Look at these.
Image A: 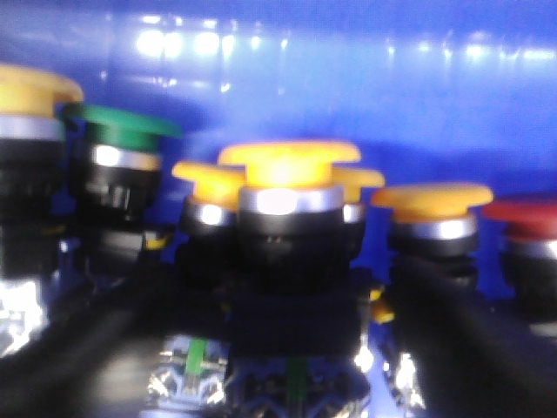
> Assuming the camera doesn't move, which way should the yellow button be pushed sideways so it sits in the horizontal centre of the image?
Left
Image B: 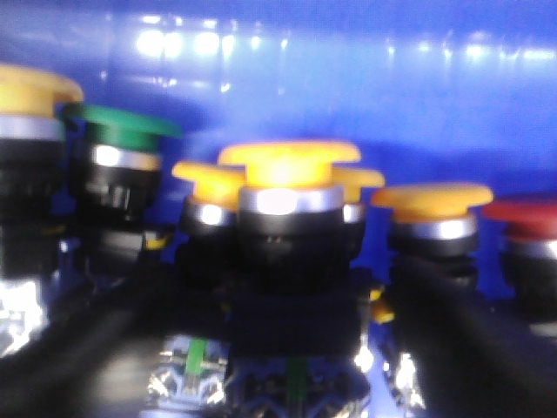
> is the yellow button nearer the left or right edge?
Right
